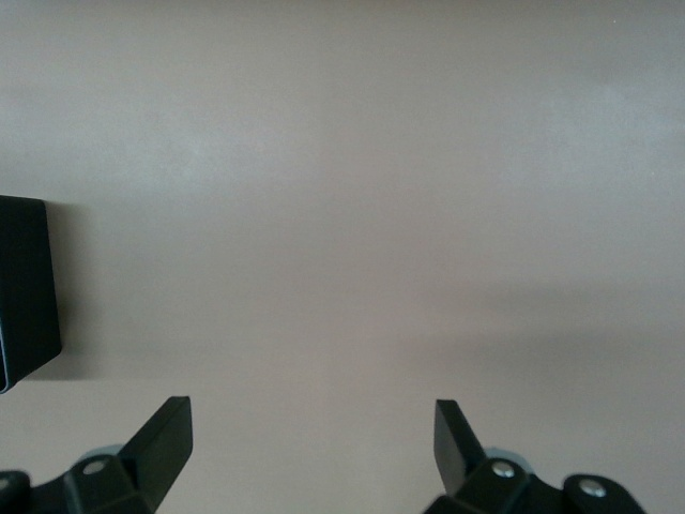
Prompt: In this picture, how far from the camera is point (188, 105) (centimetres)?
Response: 53 cm.

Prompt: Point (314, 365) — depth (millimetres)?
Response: 572 mm.

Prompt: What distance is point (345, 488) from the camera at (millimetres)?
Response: 594 mm.

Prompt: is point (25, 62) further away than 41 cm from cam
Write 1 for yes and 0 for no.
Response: 1

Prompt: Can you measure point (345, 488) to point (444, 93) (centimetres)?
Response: 56 cm.

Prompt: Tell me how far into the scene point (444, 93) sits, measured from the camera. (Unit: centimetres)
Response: 52 cm.

